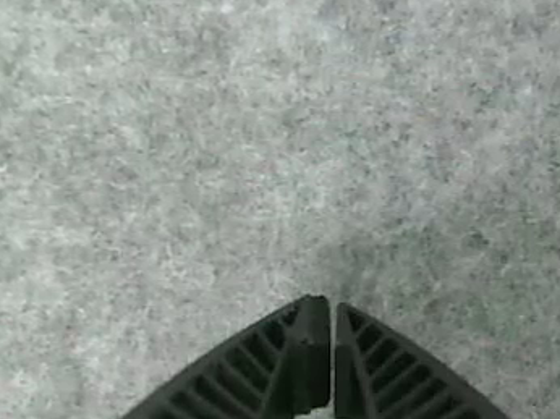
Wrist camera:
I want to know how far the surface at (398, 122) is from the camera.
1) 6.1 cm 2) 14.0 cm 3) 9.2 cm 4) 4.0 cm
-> 2
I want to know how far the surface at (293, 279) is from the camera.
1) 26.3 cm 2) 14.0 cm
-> 2
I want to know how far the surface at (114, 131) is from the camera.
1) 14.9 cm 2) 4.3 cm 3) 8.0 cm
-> 1
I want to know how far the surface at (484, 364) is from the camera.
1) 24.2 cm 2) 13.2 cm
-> 2
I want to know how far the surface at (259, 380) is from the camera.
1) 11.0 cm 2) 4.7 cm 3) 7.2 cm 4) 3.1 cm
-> 1
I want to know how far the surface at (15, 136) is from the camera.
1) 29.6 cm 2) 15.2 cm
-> 2
